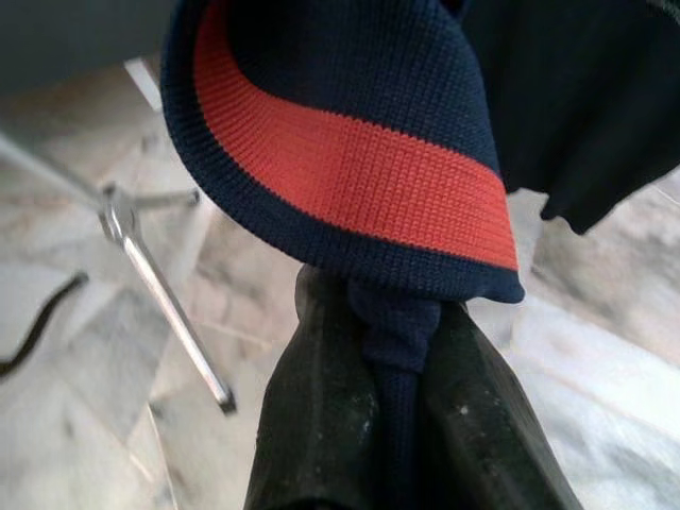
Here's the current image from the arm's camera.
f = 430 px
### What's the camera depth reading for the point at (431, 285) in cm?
6.0

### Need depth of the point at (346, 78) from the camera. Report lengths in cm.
6.3

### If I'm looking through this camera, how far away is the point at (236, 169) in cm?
6.5

